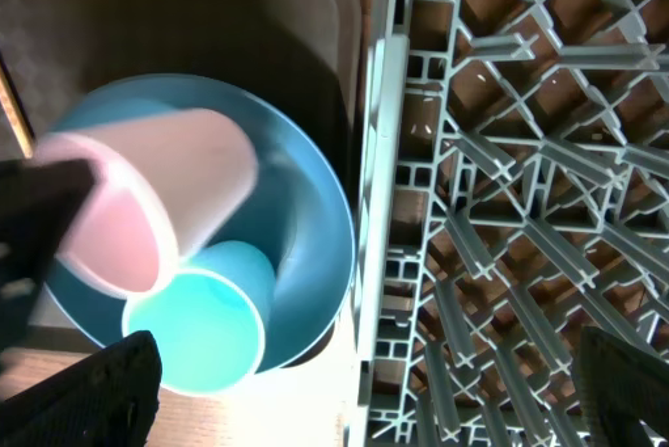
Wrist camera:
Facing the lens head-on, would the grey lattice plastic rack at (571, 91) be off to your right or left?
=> Left
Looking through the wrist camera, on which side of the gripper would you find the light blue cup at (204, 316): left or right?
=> Left
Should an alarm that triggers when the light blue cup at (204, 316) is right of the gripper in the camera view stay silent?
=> Yes
